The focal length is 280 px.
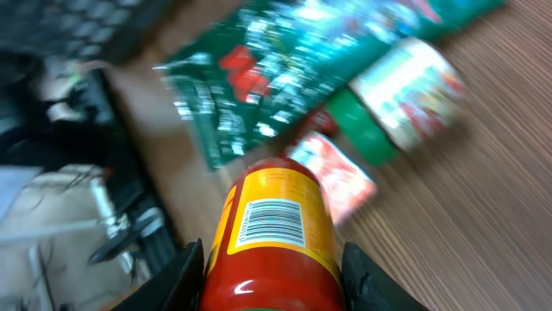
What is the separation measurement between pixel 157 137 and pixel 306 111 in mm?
244

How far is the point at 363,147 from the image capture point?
0.700 ft

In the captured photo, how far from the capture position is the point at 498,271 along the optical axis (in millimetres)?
217

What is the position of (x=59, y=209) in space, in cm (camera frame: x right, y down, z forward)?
(-131.8, 33.8, 170.3)

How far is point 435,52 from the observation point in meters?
0.19

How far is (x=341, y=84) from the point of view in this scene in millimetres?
242

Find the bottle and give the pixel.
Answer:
(272, 233)

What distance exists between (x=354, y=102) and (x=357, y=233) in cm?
12.8

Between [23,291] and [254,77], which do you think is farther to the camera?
[23,291]

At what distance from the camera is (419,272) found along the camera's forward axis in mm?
241

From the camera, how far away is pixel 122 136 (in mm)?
397

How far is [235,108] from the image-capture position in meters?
0.27

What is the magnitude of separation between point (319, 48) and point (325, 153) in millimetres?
93

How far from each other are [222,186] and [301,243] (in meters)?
0.27

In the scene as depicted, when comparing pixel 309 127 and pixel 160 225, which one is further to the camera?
pixel 160 225

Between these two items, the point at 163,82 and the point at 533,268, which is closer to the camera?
the point at 533,268

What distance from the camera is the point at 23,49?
1.135 ft

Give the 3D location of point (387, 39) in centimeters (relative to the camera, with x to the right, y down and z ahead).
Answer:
(9.6, -9.6, 23.3)
